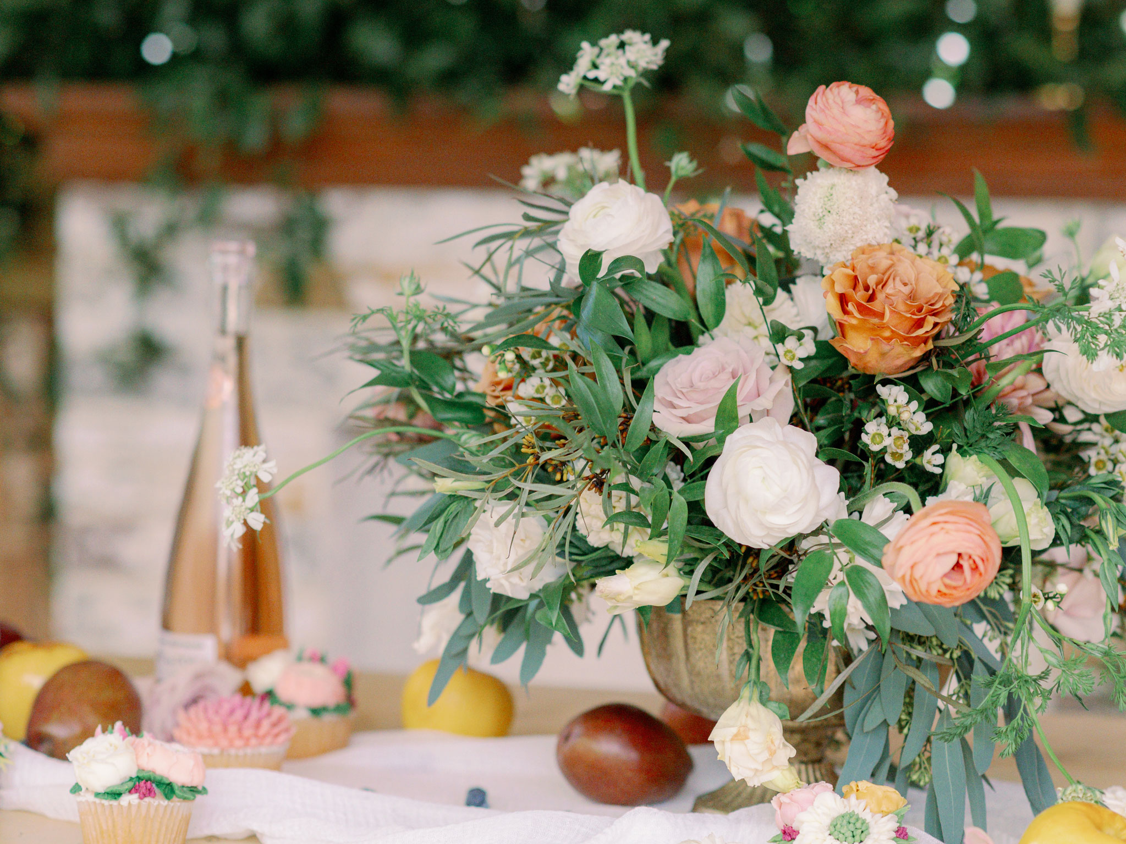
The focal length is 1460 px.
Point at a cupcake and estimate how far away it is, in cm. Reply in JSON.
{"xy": [135, 794], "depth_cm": 76.3}
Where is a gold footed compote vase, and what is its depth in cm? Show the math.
Position in the image: (715, 687)
Edge pixels: (653, 610), (834, 780)
Span in the image = sqrt((834 - 653)^2 + (780 - 610)^2) = 248 px
Real span ≈ 14.2 cm
Distance from the camera = focal length * real span / span in the image = 1460 * 14.2 / 248 = 83.6 cm
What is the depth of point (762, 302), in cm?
77.5
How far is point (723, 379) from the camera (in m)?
0.726
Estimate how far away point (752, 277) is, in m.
0.781
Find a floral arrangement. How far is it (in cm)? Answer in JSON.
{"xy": [814, 439], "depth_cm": 70.5}
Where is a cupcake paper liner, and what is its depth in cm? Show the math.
Position in the image: (135, 828)
Edge pixels: (83, 828), (188, 829)
Span in the image = sqrt((188 - 83)^2 + (829 - 828)^2) = 105 px
Real span ≈ 5.6 cm
Distance from the camera = focal length * real span / span in the image = 1460 * 5.6 / 105 = 77.9 cm
